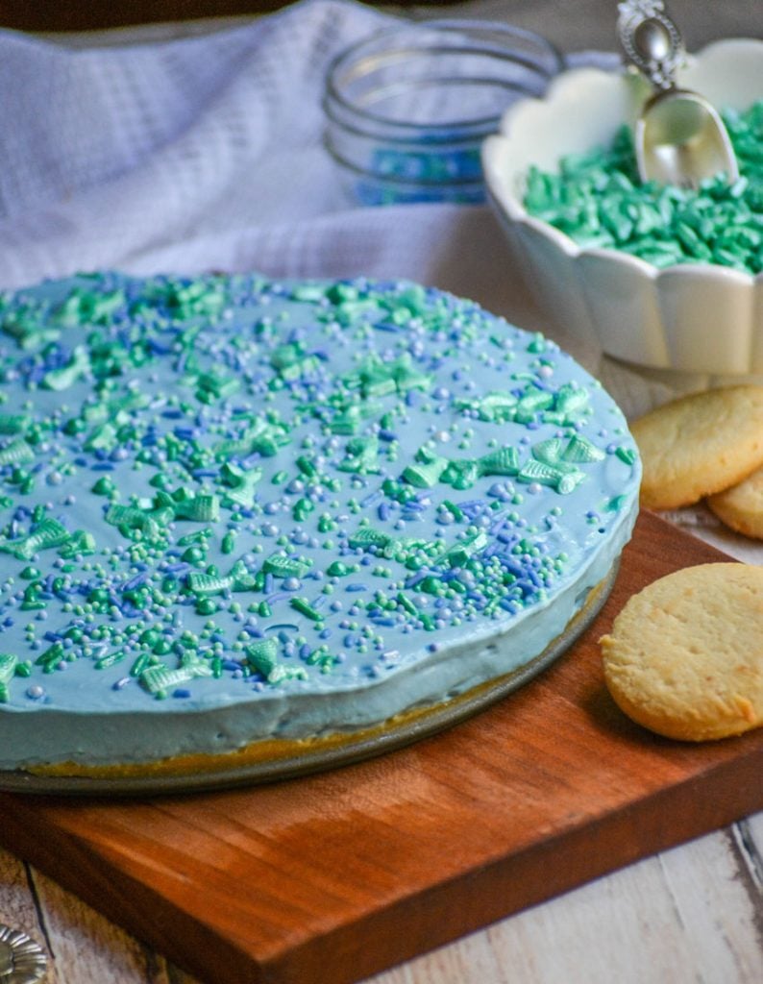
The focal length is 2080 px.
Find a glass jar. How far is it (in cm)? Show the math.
Position in the image: (428, 107)
Edge pixels: (336, 163), (537, 36)
Apparent span = √((537 − 336)² + (163 − 36)²) = 238 px
Real span ≈ 7.7 cm
Depth = focal length × real span / apparent span = 2080 × 7.7 / 238 = 67.3 cm
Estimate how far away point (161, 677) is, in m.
0.450
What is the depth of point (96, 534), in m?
0.488
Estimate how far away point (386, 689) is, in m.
0.452
